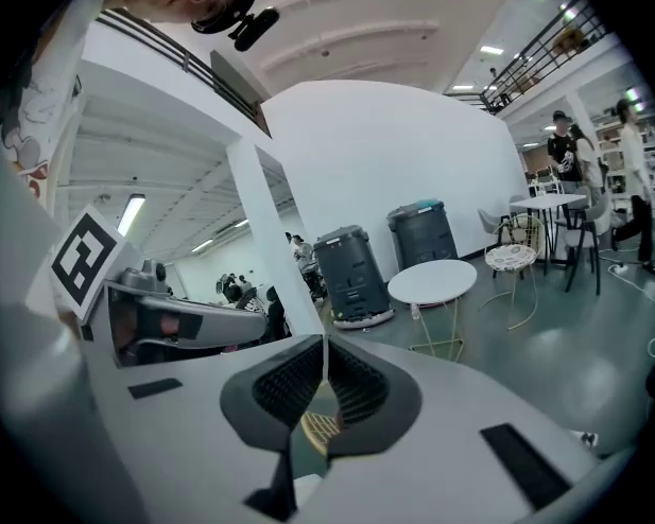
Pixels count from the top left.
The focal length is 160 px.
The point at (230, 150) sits 1.33 metres from the camera.
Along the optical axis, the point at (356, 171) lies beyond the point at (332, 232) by 0.31 metres.
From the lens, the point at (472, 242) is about 1.91 metres away.
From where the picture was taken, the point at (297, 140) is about 2.08 metres away.
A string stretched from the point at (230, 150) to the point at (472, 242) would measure 3.39 metres.
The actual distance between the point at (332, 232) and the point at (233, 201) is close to 2.88 metres.
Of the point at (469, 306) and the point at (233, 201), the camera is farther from the point at (233, 201).
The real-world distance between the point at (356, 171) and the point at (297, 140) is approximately 1.05 metres.
